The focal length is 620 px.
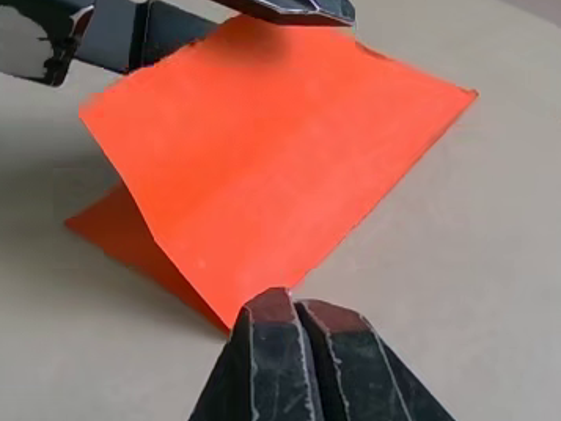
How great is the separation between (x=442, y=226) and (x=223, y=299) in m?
0.075

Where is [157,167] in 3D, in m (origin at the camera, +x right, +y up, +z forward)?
(-0.034, 0.012, 0.166)

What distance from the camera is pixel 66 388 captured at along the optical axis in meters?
0.144

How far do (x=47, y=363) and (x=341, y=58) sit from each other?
13.7cm

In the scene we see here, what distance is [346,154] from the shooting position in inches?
8.10

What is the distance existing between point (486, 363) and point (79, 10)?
0.138 metres

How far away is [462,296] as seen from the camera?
0.177m

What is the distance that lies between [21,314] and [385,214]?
11.3 cm

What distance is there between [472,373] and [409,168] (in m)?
0.077

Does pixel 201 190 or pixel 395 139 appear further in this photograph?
pixel 395 139

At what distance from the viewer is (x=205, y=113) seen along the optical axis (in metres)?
0.177

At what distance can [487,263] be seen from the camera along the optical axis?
0.186 metres

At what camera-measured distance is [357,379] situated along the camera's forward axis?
70 mm

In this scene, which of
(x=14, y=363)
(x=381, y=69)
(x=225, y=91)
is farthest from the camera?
(x=381, y=69)

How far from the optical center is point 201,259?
0.170 metres

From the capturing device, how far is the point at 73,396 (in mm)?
143

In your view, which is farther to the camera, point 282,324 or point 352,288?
point 352,288

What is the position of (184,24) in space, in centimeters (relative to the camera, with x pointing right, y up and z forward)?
(-3.2, 6.1, 20.2)

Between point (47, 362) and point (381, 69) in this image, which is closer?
point (47, 362)

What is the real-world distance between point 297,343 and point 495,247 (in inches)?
5.20

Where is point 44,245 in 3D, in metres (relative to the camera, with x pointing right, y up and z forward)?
(-0.069, -0.010, 0.176)

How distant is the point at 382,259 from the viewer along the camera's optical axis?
0.604ft

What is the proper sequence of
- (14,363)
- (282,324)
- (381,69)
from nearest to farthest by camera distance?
(282,324) → (14,363) → (381,69)
